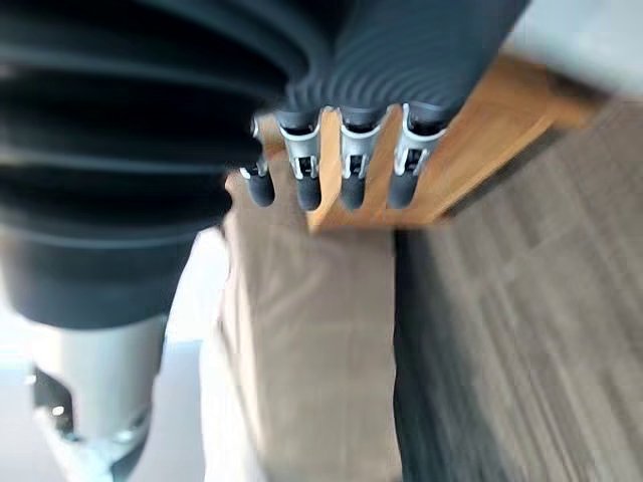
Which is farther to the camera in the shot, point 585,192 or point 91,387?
point 585,192

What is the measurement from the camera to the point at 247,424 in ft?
2.116

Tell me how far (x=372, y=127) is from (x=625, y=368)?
0.672 metres

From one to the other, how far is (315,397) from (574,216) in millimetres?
614

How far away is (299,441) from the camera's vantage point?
24.98 inches

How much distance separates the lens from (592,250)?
56.9 cm

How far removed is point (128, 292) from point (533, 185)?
80.1 centimetres

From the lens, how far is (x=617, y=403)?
1.703ft

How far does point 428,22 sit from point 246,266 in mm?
700

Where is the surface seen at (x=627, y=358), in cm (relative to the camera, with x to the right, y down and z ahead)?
(52.5, 16.8, 51.2)

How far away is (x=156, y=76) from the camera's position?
0.051 metres

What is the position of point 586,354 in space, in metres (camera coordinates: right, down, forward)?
(0.500, 0.176, 0.565)

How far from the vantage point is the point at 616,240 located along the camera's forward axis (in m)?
0.538

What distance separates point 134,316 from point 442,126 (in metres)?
0.110

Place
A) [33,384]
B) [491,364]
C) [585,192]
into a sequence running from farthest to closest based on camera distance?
[491,364], [585,192], [33,384]

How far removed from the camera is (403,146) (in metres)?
0.131

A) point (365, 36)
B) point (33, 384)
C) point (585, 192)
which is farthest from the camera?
point (585, 192)

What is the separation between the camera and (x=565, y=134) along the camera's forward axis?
0.616 m

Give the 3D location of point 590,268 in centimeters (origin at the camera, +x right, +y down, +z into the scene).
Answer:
(51.0, 2.2, 57.0)

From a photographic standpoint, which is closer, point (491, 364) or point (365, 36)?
point (365, 36)

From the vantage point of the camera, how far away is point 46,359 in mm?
99

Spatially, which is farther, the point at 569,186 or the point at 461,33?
the point at 569,186

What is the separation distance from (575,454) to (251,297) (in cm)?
68.1
